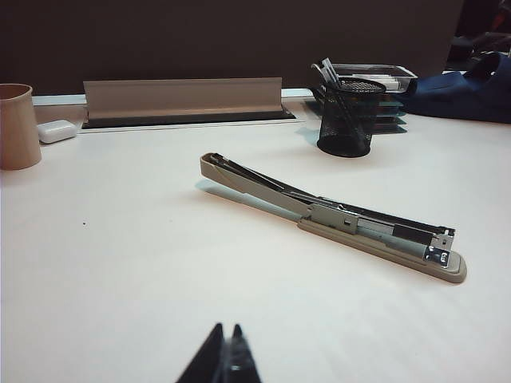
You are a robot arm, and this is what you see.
How far are you from the stapler at x=334, y=219? Measure from the fingertips.
Answer:
11.2 inches
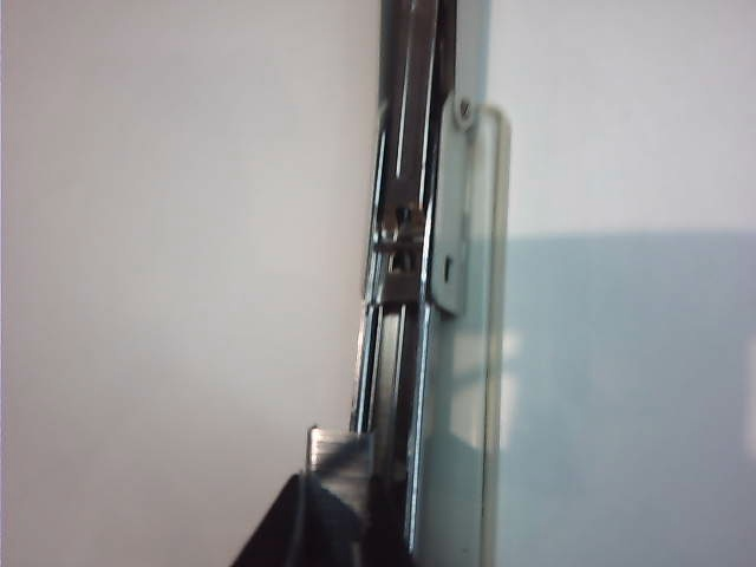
How far are you from the staples at x=339, y=454? Measure from the fingertips.
Answer:
0.3 inches
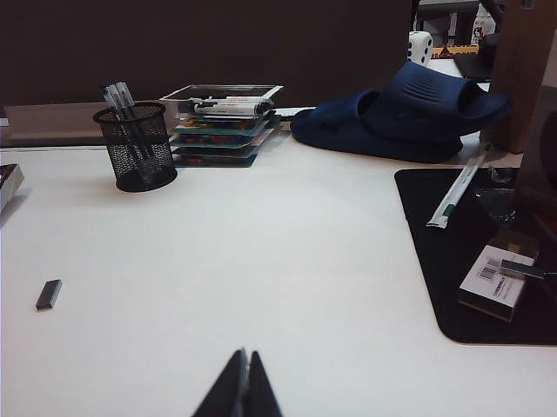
How far are you from the staples at x=49, y=294? Measure from the fingertips.
Answer:
12.9 inches
